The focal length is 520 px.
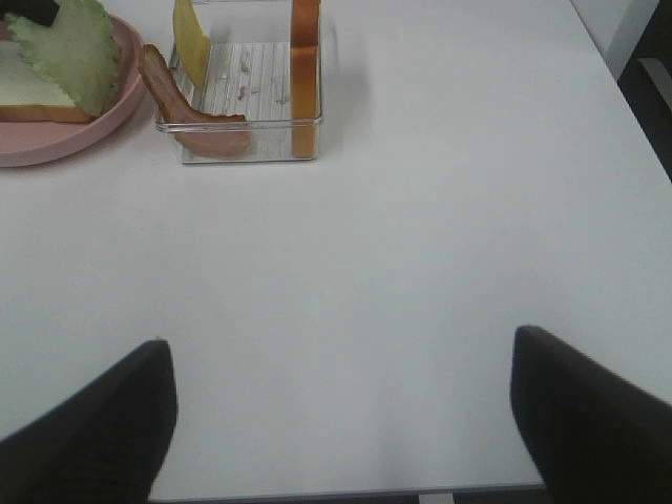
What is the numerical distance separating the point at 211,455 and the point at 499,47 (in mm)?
467

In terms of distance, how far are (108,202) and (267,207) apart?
0.13 metres

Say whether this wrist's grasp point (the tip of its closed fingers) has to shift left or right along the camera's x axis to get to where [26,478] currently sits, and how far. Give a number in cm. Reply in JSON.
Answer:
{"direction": "left", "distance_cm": 4.0}

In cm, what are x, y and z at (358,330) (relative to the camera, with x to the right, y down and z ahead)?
(1.6, 6.7, 36.5)

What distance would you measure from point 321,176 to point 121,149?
0.18 meters

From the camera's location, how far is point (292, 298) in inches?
14.91

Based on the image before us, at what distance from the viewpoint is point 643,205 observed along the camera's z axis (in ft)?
1.40

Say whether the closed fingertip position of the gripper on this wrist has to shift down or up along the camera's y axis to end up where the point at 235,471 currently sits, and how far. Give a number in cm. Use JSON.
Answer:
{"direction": "down", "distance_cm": 11.0}

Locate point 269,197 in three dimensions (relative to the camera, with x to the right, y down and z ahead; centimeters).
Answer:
(-5.5, -3.0, 43.4)

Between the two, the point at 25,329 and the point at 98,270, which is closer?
the point at 25,329

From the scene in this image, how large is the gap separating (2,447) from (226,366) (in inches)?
11.00

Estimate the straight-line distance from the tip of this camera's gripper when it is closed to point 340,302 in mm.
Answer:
257

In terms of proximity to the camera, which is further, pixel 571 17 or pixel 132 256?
pixel 571 17

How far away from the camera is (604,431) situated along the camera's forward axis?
0.09 metres

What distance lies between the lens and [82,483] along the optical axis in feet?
0.26

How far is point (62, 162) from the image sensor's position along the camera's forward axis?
0.46 meters

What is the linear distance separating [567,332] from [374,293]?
0.441 ft

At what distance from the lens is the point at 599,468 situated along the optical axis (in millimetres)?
87

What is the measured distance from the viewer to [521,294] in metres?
0.38

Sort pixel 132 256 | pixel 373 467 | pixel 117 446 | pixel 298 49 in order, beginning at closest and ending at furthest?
pixel 117 446
pixel 373 467
pixel 298 49
pixel 132 256

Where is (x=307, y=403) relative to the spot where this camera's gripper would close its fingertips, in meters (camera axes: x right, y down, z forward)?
(-0.019, 0.077, 0.215)

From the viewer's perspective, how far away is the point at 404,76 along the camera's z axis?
20.58 inches

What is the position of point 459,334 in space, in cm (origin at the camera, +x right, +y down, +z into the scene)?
(8.5, 7.0, 36.3)

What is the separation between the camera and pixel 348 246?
40.5cm

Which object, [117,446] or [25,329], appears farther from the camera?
[25,329]

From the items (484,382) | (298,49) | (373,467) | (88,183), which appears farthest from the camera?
(88,183)

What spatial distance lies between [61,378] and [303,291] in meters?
0.17
